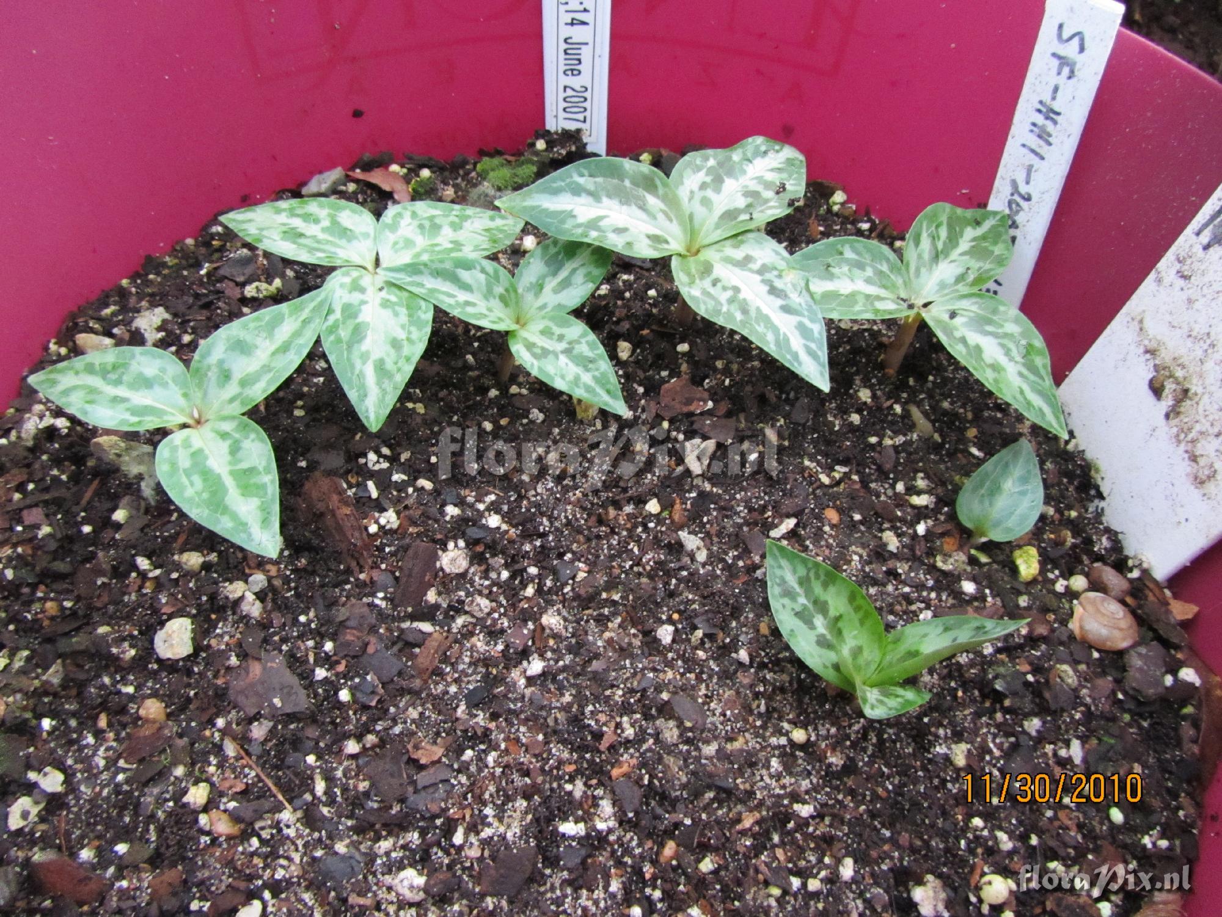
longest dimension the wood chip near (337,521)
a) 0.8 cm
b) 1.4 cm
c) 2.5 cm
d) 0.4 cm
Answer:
c
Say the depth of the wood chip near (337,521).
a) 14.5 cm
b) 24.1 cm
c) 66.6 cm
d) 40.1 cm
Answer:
b
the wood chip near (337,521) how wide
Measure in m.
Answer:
0.009 m
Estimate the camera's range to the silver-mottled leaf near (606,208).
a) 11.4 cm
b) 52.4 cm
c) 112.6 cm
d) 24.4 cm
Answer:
d
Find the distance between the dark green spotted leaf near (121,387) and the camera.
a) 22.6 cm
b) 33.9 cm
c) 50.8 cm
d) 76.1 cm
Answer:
a
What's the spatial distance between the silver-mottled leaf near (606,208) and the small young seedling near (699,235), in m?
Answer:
0.021 m
